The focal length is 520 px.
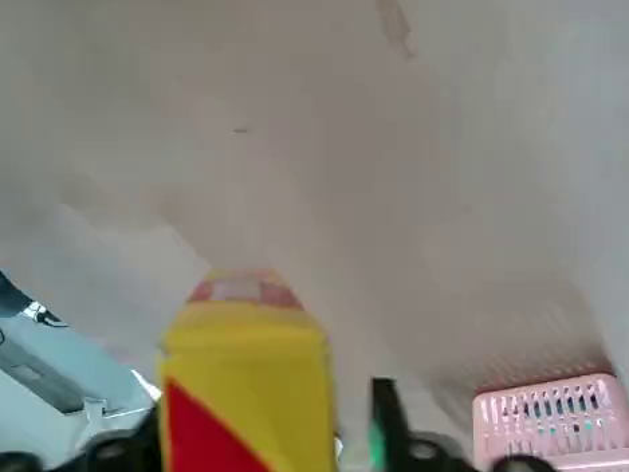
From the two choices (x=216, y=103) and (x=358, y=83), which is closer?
(x=358, y=83)

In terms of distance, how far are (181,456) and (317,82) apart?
0.474 metres

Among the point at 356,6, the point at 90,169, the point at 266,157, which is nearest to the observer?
the point at 356,6

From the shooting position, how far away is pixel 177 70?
1.789ft

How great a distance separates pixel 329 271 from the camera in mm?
728

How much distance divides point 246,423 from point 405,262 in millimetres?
605

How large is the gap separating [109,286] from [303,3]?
0.539m

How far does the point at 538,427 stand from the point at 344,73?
62.4cm

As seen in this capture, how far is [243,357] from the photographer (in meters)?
0.107

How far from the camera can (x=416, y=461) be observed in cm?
10.2

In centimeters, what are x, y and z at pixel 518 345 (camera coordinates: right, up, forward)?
(31.0, -16.6, 79.2)

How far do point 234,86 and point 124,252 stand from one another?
1.090ft

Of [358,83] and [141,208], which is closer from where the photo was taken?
[358,83]

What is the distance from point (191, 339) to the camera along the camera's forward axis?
10.7 centimetres

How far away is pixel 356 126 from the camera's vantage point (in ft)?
1.852

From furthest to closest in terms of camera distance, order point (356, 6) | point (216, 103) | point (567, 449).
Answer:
1. point (567, 449)
2. point (216, 103)
3. point (356, 6)

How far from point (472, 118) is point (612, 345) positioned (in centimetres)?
45.6

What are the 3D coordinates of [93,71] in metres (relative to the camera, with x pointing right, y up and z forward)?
(-0.239, 0.178, 0.558)

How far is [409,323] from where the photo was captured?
0.787 meters

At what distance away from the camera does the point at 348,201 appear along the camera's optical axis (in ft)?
2.097

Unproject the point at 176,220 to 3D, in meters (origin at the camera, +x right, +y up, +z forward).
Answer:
(-0.185, 0.021, 0.696)

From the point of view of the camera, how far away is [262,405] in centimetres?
10.8

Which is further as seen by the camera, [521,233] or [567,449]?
[567,449]
